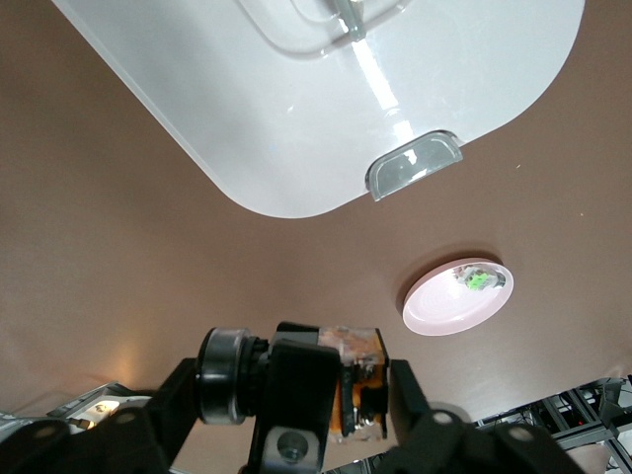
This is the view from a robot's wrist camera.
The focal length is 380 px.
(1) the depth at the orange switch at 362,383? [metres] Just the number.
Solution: 0.141
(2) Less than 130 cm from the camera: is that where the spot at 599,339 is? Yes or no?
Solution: Yes.
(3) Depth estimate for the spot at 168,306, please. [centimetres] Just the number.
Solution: 53.6
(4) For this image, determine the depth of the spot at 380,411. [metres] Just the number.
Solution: 0.141
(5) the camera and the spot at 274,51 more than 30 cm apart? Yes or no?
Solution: No.
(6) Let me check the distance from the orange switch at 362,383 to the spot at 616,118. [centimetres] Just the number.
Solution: 49.2
